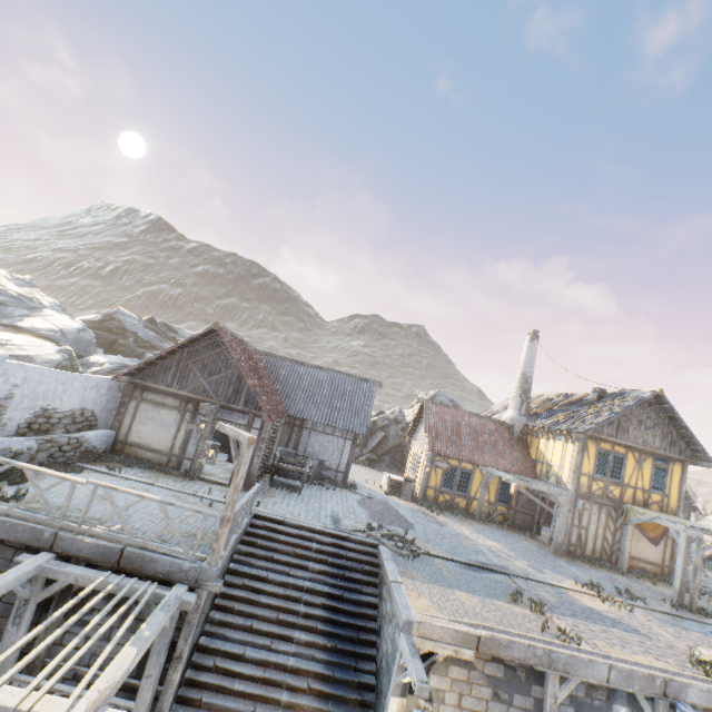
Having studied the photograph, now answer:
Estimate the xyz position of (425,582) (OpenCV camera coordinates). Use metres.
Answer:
(2.00, 6.51, 10.23)

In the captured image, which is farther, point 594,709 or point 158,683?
point 594,709

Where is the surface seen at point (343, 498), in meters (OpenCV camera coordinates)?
(-0.60, 6.68, 16.64)

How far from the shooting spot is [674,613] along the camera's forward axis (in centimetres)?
1291

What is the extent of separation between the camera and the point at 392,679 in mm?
7867

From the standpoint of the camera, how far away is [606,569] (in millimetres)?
16453

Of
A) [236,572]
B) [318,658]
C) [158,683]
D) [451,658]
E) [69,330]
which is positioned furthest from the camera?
[69,330]

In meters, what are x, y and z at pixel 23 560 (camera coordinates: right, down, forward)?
(-6.54, 4.02, 7.01)

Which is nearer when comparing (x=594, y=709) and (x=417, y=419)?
(x=594, y=709)

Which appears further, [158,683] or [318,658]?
[318,658]

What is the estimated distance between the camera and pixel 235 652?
870 cm

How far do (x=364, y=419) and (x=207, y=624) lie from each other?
38.7 ft

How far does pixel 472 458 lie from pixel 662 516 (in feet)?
27.1

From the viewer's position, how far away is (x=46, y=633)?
7.36 metres

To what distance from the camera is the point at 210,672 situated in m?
8.37

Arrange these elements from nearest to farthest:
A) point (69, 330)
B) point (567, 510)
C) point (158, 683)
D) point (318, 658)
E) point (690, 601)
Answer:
point (158, 683) < point (318, 658) < point (690, 601) < point (567, 510) < point (69, 330)

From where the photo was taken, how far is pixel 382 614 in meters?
9.87

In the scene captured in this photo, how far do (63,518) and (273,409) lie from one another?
7.65 meters

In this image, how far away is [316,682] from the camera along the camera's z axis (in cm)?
866

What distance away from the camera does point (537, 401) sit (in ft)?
84.3

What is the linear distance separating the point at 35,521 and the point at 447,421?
18.9 m

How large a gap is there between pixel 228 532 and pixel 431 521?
11230mm

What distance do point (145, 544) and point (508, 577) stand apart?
1145 cm
